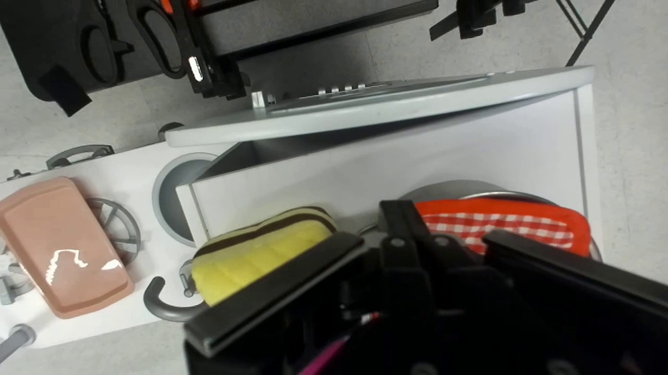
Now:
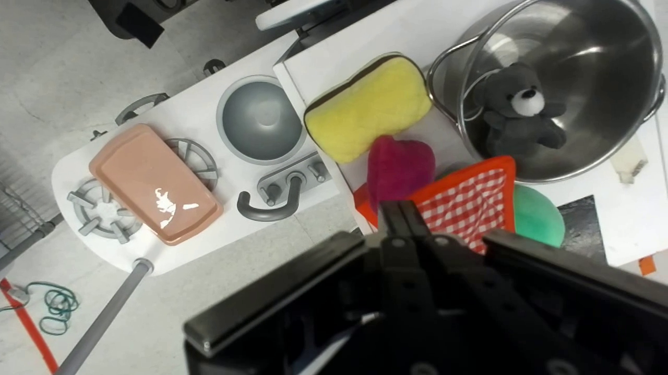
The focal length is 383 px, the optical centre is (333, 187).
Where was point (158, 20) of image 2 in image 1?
[89, 90]
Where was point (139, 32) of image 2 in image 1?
[62, 96]
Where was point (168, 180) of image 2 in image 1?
[79, 244]
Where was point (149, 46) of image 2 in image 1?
[70, 112]
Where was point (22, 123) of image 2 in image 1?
out of view
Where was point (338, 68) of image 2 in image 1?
[254, 204]
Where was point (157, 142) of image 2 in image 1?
[77, 200]
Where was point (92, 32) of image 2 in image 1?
hidden
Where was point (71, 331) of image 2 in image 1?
out of view
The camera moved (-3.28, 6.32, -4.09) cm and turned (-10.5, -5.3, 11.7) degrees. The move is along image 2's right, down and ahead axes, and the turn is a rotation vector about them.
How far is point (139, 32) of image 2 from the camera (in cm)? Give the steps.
Same point in image 1: (62, 96)
Lens distortion: small
With the camera's turn undone = (62, 96) rotated by (10.5, 5.3, -11.7) degrees = (82, 81)
Disparity in x = 82 - 139 = -57 px
Pixels from centre = 82 - 333 = -251 px
Depth = (focal length * move right - pixels from centre * move ahead) / disparity = (383 * (-3.28) - (-251) * (-4.09)) / (-57) = (-1256.24 - 1026.59) / (-57) = -2282.83 / (-57) = 40.0 cm
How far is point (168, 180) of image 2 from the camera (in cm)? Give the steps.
Same point in image 1: (79, 244)
Lens distortion: small
With the camera's turn undone = (79, 244) rotated by (10.5, 5.3, -11.7) degrees = (140, 216)
Disparity in y = 216 - 180 = 36 px
Pixels from centre = 216 - 187 = 29 px
Depth = (focal length * move down - pixels from centre * move ahead) / disparity = (383 * 6.32 - 29 * (-4.09)) / 36 = (2420.56 - (-118.61)) / 36 = 2539.17 / 36 = 70.5 cm
